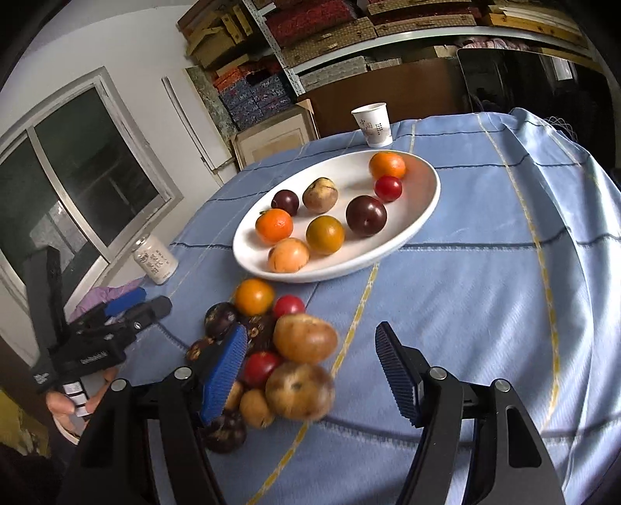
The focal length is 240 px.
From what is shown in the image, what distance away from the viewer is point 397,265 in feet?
0.677

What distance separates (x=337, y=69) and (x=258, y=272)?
53.25 inches

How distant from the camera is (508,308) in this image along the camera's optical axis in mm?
129

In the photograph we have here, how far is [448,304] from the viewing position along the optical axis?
0.158 m

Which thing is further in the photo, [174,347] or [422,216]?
[174,347]

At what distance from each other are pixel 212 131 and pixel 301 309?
169.8 centimetres

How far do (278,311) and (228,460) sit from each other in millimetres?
135

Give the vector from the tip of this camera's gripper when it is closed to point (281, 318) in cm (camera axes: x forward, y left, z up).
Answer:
(3.9, 2.3, -0.2)

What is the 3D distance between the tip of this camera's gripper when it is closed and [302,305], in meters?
0.073

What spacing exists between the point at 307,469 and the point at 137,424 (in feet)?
0.370

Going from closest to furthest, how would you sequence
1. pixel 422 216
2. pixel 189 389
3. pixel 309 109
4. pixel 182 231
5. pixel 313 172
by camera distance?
1. pixel 189 389
2. pixel 422 216
3. pixel 313 172
4. pixel 182 231
5. pixel 309 109

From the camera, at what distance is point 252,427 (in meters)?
0.149

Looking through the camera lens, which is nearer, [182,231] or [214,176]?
[182,231]

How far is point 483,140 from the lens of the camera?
0.303 m

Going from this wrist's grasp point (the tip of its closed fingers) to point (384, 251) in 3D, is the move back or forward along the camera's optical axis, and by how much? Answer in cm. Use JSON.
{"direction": "forward", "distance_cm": 4.6}

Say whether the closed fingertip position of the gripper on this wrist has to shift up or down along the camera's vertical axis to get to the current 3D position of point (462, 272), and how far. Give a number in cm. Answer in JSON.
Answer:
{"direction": "up", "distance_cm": 3.1}

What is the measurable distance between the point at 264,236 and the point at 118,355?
0.205 m

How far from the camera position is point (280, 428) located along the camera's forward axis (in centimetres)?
14.2

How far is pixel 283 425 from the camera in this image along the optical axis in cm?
14.3

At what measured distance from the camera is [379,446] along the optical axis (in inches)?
4.32

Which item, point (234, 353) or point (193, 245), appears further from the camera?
point (193, 245)

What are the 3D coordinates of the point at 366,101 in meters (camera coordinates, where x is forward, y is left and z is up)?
(1.031, -0.289, 0.871)

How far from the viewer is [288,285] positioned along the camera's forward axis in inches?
9.66

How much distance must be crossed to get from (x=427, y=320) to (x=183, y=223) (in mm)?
1522

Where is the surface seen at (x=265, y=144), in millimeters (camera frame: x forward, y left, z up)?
(1397, 302, 783)

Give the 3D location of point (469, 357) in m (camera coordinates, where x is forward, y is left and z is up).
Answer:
(0.124, -0.104, -0.060)

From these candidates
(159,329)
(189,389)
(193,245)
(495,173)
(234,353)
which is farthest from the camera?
(193,245)
